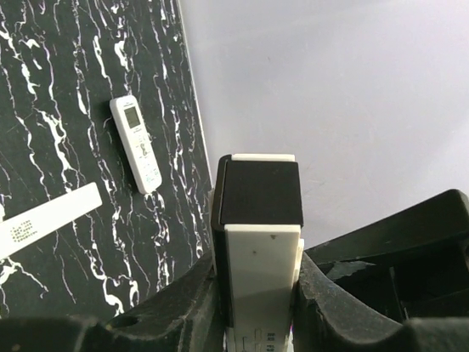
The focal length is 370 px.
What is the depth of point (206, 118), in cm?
83.2
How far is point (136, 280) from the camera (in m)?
0.493
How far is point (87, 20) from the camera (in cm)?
45.5
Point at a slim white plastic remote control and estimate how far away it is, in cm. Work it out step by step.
Pixel: (123, 105)
Edges: (121, 97), (153, 190)
Size in the image = sqrt((153 - 121)^2 + (190 - 97)^2) = 98 px
True size: about 13.0 cm
Distance from the camera = focal length * true size / size in the image = 370 * 13.0 / 98 = 49.1 cm
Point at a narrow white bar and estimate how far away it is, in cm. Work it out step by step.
Pixel: (21, 229)
Edges: (36, 207), (48, 233)
Size in the image = sqrt((48 - 36)^2 + (233 - 207)^2) = 29 px
True size: about 2.8 cm
Distance from the camera = focal length * true size / size in the image = 370 * 2.8 / 29 = 35.7 cm
